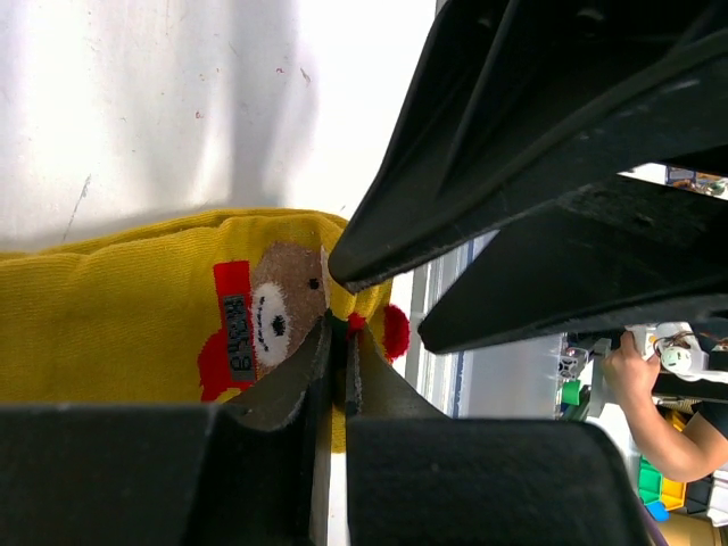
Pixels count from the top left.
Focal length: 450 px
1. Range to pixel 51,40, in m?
It's about 0.106 m away.
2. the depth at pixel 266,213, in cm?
The depth is 14.7 cm.
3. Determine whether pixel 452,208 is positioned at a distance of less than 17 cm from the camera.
yes
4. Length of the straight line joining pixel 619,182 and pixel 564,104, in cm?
Close to 5.1 cm.
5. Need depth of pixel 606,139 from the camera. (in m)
It's roughly 0.071 m from the lens.
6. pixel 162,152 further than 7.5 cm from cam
yes
